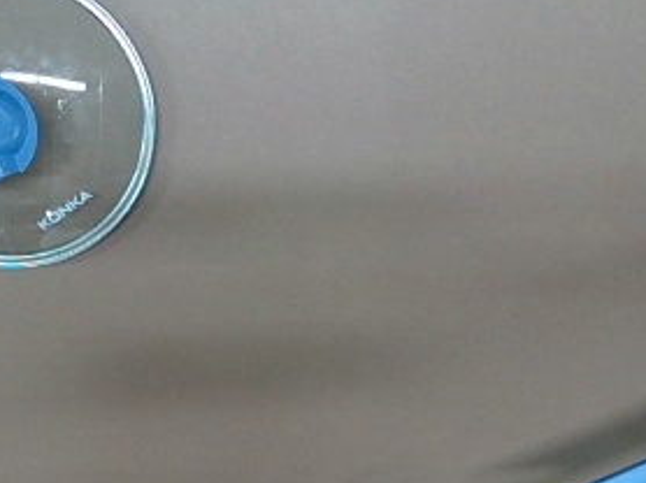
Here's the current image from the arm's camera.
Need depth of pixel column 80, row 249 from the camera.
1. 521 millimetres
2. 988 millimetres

1

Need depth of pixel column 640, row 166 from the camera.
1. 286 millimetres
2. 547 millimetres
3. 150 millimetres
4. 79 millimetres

2

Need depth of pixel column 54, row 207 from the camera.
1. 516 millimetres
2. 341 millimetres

1

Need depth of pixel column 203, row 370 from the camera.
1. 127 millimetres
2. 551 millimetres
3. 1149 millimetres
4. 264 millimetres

2

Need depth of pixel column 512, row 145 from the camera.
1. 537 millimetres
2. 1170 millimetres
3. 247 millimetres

1

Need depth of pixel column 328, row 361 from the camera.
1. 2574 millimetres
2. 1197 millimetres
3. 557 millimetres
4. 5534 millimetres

3

